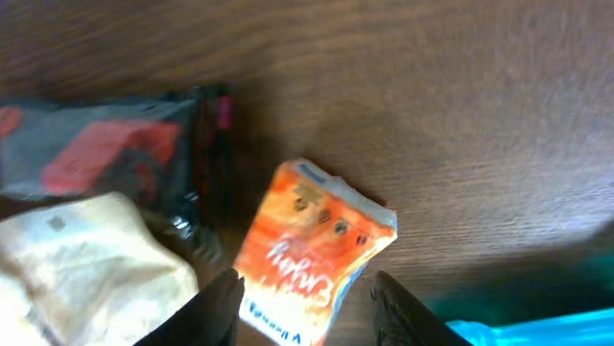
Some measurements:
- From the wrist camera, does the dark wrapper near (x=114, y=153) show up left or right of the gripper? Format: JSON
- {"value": "left"}
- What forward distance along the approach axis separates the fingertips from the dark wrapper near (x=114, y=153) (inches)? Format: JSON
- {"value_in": 2.4}
